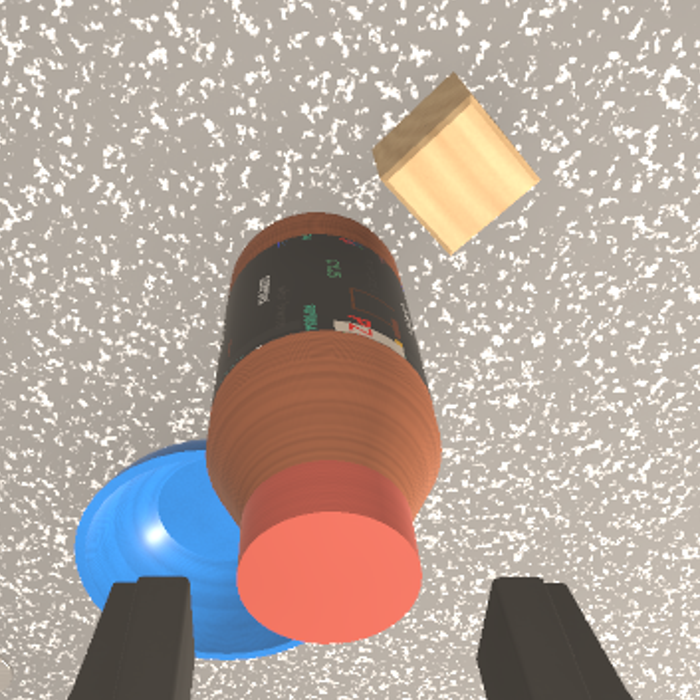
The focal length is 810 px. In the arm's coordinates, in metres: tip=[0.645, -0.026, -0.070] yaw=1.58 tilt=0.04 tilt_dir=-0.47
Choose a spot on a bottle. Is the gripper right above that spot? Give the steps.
Bottle: pixel (322, 431)
Where the gripper would land: (335, 565)
Offset right in the image ≈ -0.002 m
Offset up in the image ≈ 0.013 m
Image right, in the arm's axes = (cos(yaw), sin(yaw)) = (cos(1.58), sin(1.58)) = (-0.009, 1.000)
Image up, in the arm's axes = (-sin(yaw), cos(yaw)) = (-1.000, -0.009)
Move = offset right · image right + offset up · image up = -0.002 · (-0.009, 1.000) + 0.013 · (-1.000, -0.009) = (-0.013, -0.002) m
Goal = tip + move = (0.645, -0.026) + (-0.013, -0.002) = (0.632, -0.028) m
Distance to move = √((-0.013)² + (-0.002)²) = 0.013 m
Lined up (within 0.02 m)? 0.013 < 0.02, so yes
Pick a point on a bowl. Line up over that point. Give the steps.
Bowl: pixel (173, 542)
Where the gripper would land: (335, 565)
Offset right in the image ≈ -0.044 m
Offset up in the image ≈ -0.090 m (measured in the arm's xy plane; from this camera angle, the point appears above the landing spot)
Image right, in the arm's axes = (cos(yaw), sin(yaw)) = (cos(1.58), sin(1.58)) = (-0.009, 1.000)
Image up, in the arm's axes = (-sin(yaw), cos(yaw)) = (-1.000, -0.009)
Move = offset right · image right + offset up · image up = -0.044 · (-0.009, 1.000) + (-0.090) · (-1.000, -0.009) = (0.090, -0.043) m
Goal = tip + move = (0.645, -0.026) + (0.090, -0.043) = (0.735, -0.069) m
Distance to move = √(0.090² + (-0.043)²) = 0.100 m
Lined up already (within 0.02 m)? 0.100 ≥ 0.02, so no
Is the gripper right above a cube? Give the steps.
Cube: pixel (453, 165)
Where the gripper would land: (335, 565)
Offset right in the image ≈ 0.027 m
Offset up in the image ≈ 0.039 m
Image right, in the arm's axes = (cos(yaw), sin(yaw)) = (cos(1.58), sin(1.58)) = (-0.009, 1.000)
Image up, in the arm's axes = (-sin(yaw), cos(yaw)) = (-1.000, -0.009)
Move = offset right · image right + offset up · image up = 0.027 · (-0.009, 1.000) + 0.039 · (-1.000, -0.009) = (-0.039, 0.027) m
Goal = tip + move = (0.645, -0.026) + (-0.039, 0.027) = (0.606, 0.001) m
Distance to move = √((-0.039)² + 0.027²) = 0.047 m
Lined up (within 0.02 m)? 0.047 ≥ 0.02, so no
